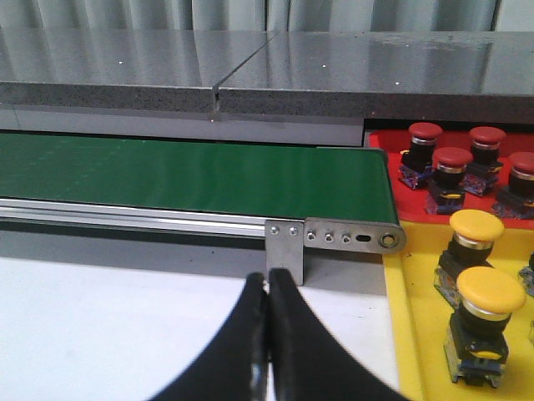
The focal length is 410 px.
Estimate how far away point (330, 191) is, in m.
0.377
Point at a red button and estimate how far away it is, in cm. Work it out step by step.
Position in the image: (427, 131)
Opposite edges: (409, 131), (442, 131)
Size in pixels = 442 - 409 = 33 px
Physical size: about 3.7 cm
Depth = focal length * physical size / size in pixels = 410 * 3.7 / 33 = 46.0 cm
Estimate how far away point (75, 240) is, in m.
0.444
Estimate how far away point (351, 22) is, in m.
1.159
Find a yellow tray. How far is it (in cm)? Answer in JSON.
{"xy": [420, 311], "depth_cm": 33.7}
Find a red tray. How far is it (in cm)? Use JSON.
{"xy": [394, 141], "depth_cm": 60.7}
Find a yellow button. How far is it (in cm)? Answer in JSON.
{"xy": [485, 286], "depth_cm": 25.3}
